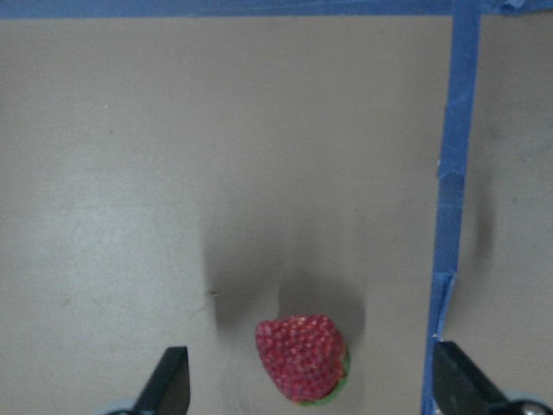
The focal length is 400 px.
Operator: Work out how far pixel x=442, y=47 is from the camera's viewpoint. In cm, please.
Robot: About 14.6 cm.
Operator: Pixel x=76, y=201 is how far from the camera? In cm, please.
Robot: It's roughly 15.5 cm from the lens.
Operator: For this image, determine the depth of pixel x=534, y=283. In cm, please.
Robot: It's about 16.3 cm away.
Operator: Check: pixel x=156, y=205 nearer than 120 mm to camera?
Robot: no
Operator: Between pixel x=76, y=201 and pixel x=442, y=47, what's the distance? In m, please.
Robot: Best guess: 0.149 m.
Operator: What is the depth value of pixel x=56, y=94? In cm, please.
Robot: About 14.7 cm from the camera.
